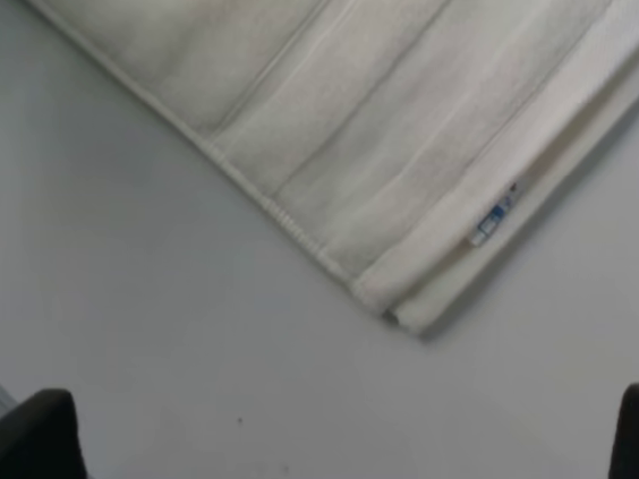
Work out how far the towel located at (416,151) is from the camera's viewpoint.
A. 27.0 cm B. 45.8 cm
A.
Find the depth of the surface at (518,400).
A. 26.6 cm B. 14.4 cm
A.
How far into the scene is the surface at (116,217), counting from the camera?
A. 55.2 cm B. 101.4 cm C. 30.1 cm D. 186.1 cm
C.
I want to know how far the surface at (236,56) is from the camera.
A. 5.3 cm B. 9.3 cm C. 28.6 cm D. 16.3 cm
C.
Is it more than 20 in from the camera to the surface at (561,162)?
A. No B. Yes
A.
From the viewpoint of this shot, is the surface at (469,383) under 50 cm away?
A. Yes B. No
A.
